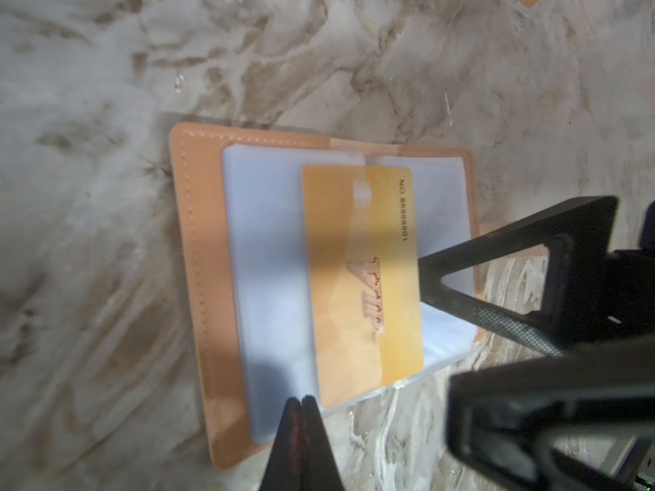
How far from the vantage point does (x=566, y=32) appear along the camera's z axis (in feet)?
0.880

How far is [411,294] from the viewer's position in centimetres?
12.7

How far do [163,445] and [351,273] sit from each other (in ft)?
0.277

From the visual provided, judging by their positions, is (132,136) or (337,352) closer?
(132,136)

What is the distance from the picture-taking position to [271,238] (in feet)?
0.316

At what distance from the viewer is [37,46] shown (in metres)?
0.069

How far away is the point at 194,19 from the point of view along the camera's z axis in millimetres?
92

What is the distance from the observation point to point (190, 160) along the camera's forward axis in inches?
3.32

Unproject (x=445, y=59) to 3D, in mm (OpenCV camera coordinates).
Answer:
(66, -99, 171)

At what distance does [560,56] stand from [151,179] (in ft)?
1.083

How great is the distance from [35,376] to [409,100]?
0.180 metres

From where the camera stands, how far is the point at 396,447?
137 mm

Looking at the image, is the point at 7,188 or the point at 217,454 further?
the point at 217,454

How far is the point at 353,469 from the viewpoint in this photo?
122mm

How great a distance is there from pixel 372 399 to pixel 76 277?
4.87 inches

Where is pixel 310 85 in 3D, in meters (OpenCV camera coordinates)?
(-0.008, -0.062, 0.118)

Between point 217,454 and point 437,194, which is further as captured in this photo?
point 437,194

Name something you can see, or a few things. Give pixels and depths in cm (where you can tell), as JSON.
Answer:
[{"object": "pale clear plastic sleeve", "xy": [269, 255]}, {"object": "open card holder", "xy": [193, 255], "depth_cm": 8.3}]
